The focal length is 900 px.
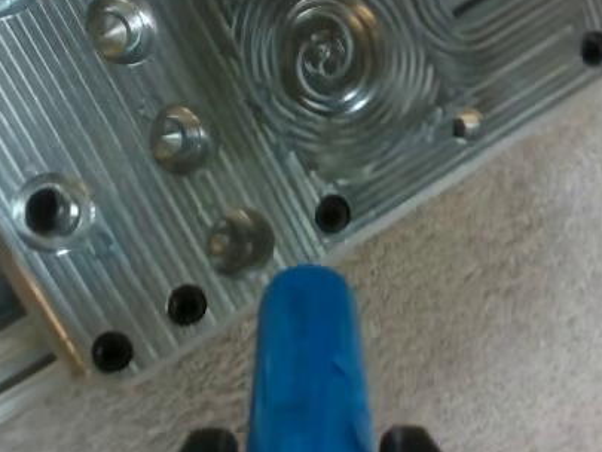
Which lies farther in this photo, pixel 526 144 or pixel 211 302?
pixel 526 144

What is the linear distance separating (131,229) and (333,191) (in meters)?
0.055

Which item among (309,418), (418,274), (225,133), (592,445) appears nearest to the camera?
(309,418)

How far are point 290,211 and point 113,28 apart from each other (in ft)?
0.211

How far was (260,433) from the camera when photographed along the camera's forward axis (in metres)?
0.105

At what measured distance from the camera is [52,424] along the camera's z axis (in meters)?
0.276

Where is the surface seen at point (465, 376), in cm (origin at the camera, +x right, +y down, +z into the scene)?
(6.0, 5.5, 33.3)

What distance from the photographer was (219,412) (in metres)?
0.297

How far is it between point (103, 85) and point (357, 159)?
70 millimetres

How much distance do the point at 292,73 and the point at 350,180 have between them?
33mm

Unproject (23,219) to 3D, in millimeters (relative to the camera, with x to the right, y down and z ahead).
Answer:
(-66, -2, 212)

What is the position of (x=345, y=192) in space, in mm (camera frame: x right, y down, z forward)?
(12, -9, 244)

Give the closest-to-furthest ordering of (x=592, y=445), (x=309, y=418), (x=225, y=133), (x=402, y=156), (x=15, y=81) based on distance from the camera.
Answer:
(x=309, y=418) < (x=15, y=81) < (x=225, y=133) < (x=402, y=156) < (x=592, y=445)

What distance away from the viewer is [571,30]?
0.267m

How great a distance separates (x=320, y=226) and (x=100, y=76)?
6.9 cm

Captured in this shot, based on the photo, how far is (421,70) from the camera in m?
0.249

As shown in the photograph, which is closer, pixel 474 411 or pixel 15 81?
pixel 15 81

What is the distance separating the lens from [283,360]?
0.395 ft

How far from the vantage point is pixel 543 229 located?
0.340 meters

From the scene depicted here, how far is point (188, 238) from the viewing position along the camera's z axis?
0.227m

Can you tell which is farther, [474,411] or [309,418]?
[474,411]

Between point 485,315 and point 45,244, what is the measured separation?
178mm

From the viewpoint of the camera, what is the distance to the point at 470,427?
1.103 feet
